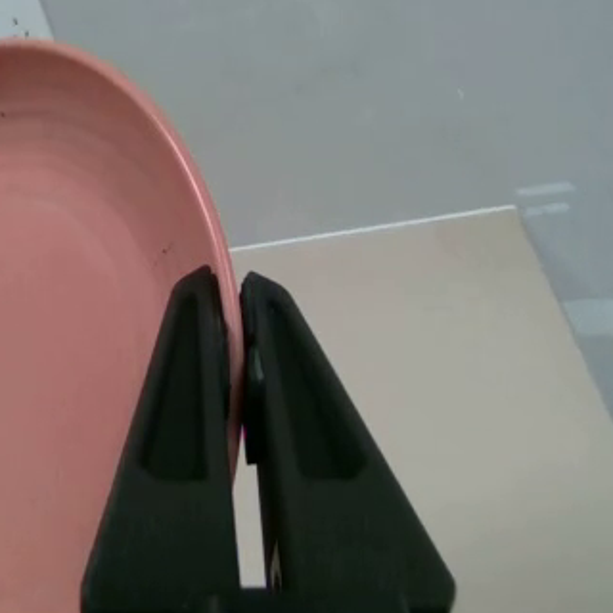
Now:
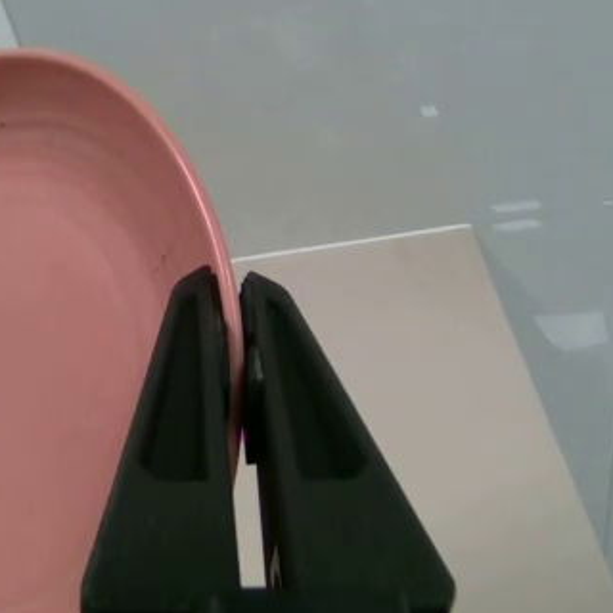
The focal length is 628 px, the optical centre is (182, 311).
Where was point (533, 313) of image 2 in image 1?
[577, 298]
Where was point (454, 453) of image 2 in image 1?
[503, 441]
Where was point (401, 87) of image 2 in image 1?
[442, 63]
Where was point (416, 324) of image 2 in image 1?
[459, 309]
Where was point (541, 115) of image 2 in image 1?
[590, 91]
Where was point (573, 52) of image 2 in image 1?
out of view
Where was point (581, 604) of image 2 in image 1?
out of view
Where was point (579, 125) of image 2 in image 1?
out of view
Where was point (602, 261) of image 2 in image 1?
out of view
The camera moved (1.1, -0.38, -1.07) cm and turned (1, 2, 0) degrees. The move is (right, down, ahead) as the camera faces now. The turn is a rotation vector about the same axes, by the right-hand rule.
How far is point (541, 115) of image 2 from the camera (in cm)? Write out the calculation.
Match in image 1: (590, 91)
Lens distortion: too large to triangulate
Depth by eye ≈ 59.5 cm
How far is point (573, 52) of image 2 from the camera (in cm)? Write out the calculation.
Match in image 1: out of view, so can't triangulate
Depth by eye ≈ 55.8 cm
